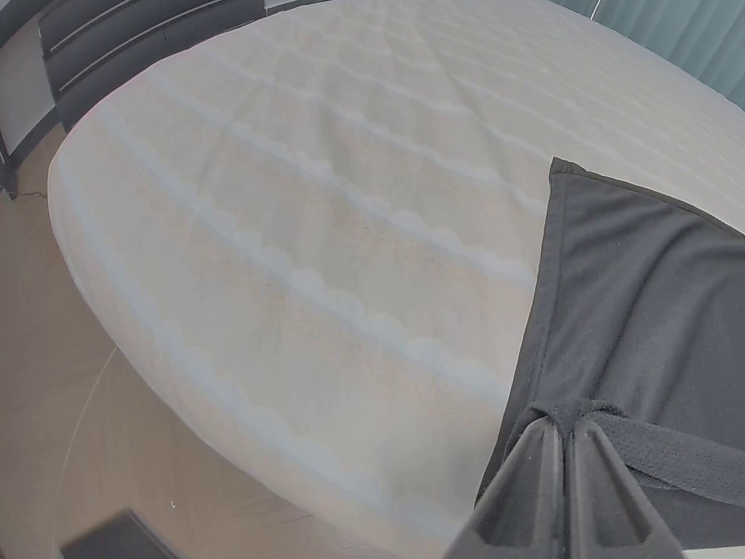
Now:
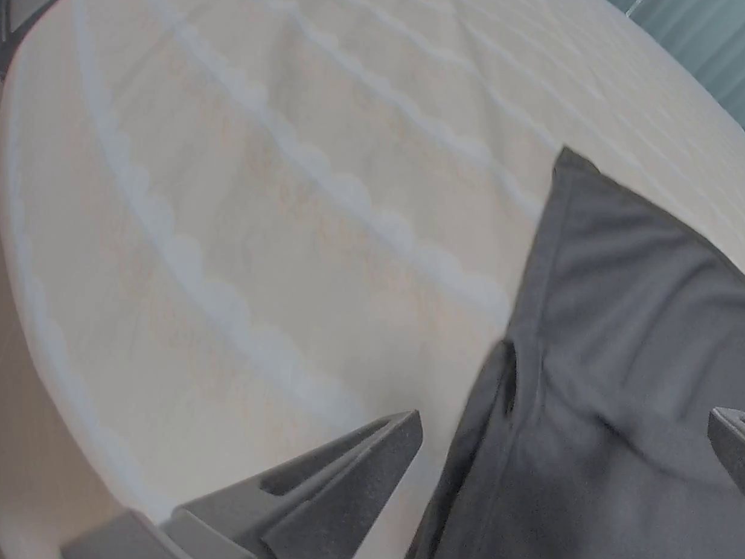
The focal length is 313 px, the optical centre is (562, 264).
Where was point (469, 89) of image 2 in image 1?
[472, 131]
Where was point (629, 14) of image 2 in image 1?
[593, 16]
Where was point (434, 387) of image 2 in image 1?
[495, 334]
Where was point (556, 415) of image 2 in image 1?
[581, 344]
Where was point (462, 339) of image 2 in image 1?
[506, 302]
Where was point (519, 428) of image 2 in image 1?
[556, 355]
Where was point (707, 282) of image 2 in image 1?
[696, 240]
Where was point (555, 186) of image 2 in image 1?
[552, 189]
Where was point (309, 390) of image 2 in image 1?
[412, 347]
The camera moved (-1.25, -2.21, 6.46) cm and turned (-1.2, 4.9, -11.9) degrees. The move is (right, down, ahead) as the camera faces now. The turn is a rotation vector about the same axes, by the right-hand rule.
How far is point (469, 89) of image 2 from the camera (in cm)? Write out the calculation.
In image 1: (472, 131)
Lens distortion: too large to triangulate
Depth ≈ 21.8 cm
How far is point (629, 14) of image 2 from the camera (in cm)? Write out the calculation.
In image 1: (593, 16)
Lens distortion: too large to triangulate
Depth ≈ 114.8 cm
